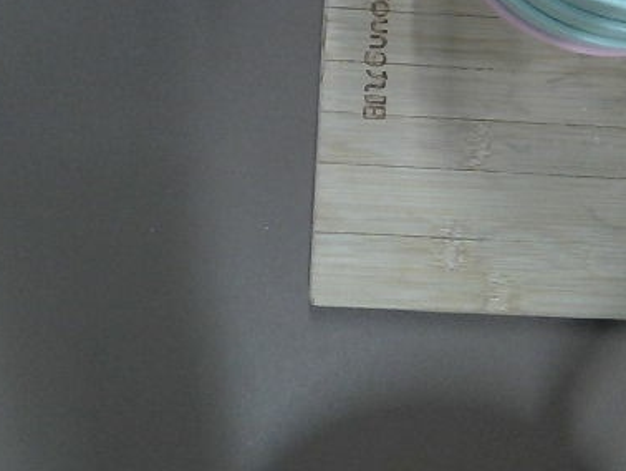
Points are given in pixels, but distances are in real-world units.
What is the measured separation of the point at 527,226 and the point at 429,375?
85mm

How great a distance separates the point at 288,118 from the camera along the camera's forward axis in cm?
34.8

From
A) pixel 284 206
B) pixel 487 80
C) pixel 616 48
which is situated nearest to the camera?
pixel 616 48

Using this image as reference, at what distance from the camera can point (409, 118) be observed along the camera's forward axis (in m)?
0.33

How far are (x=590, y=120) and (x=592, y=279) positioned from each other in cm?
7.1

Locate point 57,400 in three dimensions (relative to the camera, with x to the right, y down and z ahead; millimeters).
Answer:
(-119, 76, 365)

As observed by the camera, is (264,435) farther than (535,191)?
Yes

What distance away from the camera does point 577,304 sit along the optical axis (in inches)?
13.61

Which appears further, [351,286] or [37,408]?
[37,408]

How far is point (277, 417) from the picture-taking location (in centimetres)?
36.8

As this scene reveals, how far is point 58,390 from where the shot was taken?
364 millimetres

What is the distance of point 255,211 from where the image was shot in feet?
1.16

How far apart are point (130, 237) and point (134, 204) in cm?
1.6

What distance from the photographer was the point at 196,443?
369 mm

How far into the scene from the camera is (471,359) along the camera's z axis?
36.6 cm

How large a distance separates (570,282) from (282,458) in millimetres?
157

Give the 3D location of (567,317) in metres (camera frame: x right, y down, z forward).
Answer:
(0.114, 0.037, 0.347)

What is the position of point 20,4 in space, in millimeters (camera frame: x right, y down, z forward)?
(-131, -104, 339)

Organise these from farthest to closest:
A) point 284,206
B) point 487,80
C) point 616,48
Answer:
point 284,206
point 487,80
point 616,48

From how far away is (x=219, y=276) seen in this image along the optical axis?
0.36 metres

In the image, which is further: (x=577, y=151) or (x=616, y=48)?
(x=577, y=151)

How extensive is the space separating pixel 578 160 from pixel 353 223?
0.340 ft

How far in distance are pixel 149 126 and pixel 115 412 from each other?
0.13 m
